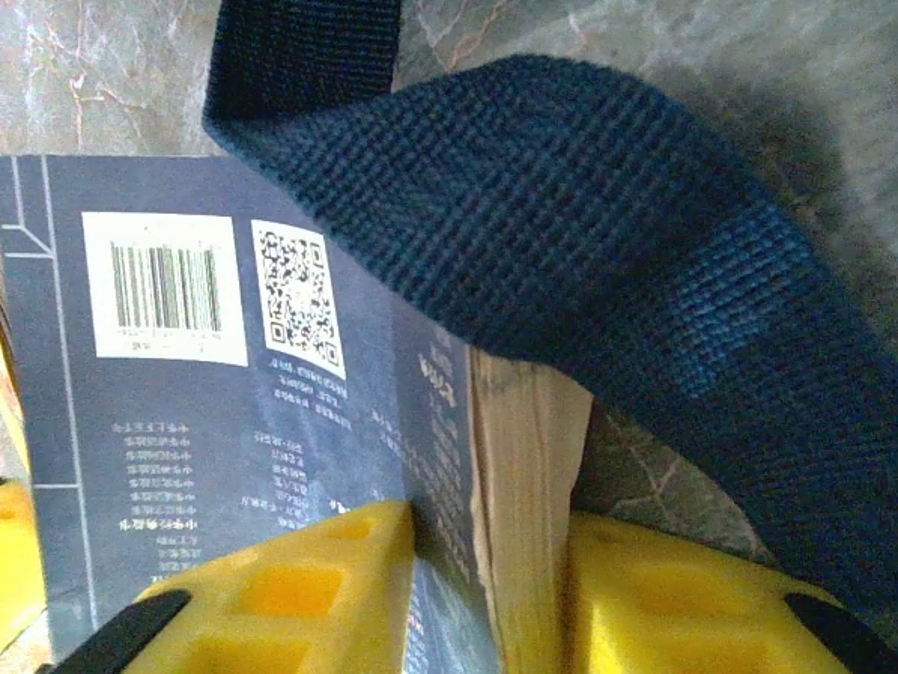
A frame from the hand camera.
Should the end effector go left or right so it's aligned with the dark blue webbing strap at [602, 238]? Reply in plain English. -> The dark blue webbing strap at [602, 238] is positioned to the gripper's right.
